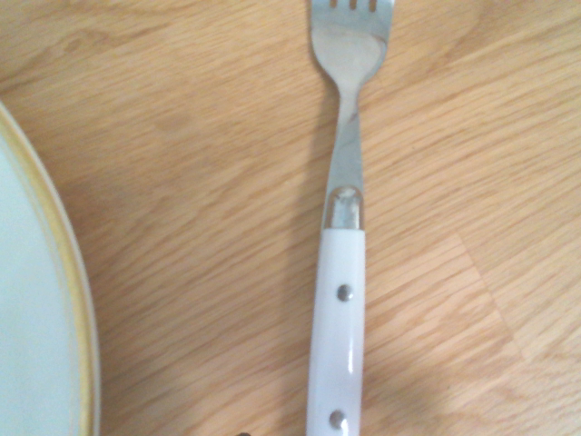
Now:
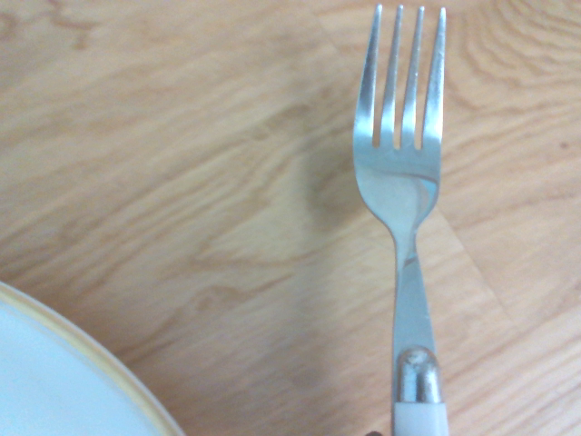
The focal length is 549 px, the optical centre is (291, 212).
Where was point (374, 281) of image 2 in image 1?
[247, 40]
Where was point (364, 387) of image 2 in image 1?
[227, 136]
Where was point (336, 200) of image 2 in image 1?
out of view
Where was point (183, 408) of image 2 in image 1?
[44, 139]
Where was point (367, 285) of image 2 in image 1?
[239, 43]
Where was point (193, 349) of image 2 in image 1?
[58, 86]
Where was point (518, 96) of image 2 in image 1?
out of view
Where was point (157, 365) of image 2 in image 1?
[20, 98]
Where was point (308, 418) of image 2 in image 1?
[169, 159]
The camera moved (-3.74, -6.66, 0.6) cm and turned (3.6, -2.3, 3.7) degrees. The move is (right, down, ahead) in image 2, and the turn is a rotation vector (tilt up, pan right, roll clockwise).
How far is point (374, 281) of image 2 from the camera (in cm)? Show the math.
Same point in image 1: (247, 40)
Lens distortion: small
With the camera's turn undone = (247, 40) rotated by (-3.6, 2.3, -3.7) degrees = (260, 80)
Disparity in y = 80 - 281 = -201 px
Pixels from centre = 80 - 212 = -132 px
Depth = (focal length * move down - pixels from centre * move ahead) / disparity = (549 * (-6.66) - (-132) * 0.6) / (-201) = (-3656.34 - (-79.2)) / (-201) = -3577.14 / (-201) = 17.8 cm
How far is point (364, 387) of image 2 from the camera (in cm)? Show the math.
Same point in image 1: (227, 136)
Lens distortion: small
With the camera's turn undone = (227, 136) rotated by (-3.6, 2.3, -3.7) degrees = (246, 175)
Disparity in y = 175 - 387 = -212 px
Pixels from centre = 175 - 212 = -37 px
Depth = (focal length * move down - pixels from centre * move ahead) / disparity = (549 * (-6.66) - (-37) * 0.6) / (-212) = (-3656.34 - (-22.2)) / (-212) = -3634.14 / (-212) = 17.1 cm
